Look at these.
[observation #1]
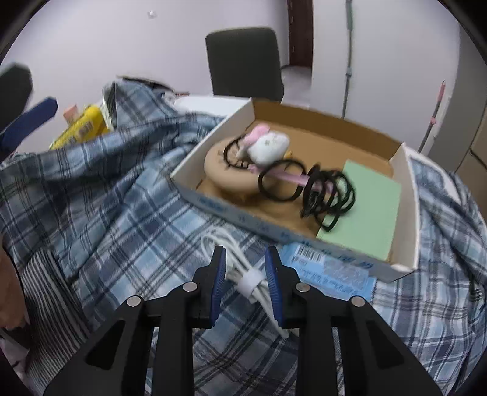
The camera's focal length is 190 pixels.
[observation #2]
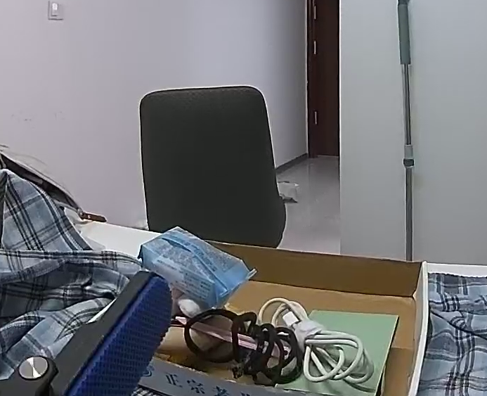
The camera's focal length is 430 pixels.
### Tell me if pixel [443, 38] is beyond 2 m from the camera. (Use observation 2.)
No

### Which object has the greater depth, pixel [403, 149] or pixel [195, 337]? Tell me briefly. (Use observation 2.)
Between pixel [403, 149] and pixel [195, 337], the more distant from the lens is pixel [403, 149].

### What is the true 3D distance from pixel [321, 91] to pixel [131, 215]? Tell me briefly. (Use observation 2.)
Straight-line distance, pixel [321, 91] to pixel [131, 215]: 2.553 m.

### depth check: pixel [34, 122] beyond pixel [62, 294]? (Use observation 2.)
Yes

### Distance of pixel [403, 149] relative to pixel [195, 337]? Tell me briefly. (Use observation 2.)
Pixel [195, 337] and pixel [403, 149] sit about 1.222 m from each other.

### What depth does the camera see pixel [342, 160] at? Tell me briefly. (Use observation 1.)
From the lens, pixel [342, 160] is about 0.222 m away.

